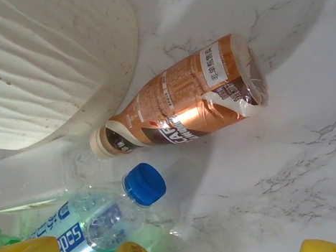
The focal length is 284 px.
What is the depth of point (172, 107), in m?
0.199
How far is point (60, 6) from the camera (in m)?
0.211
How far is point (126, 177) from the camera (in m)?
0.228
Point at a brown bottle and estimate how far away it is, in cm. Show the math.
Location: (185, 95)
Opposite edges: (157, 74), (193, 138)
Span in the image = √((193 - 157)² + (138 - 74)²) = 73 px
Actual span ≈ 5.4 cm
Depth = focal length · actual span / span in the image = 284 · 5.4 / 73 = 21.0 cm
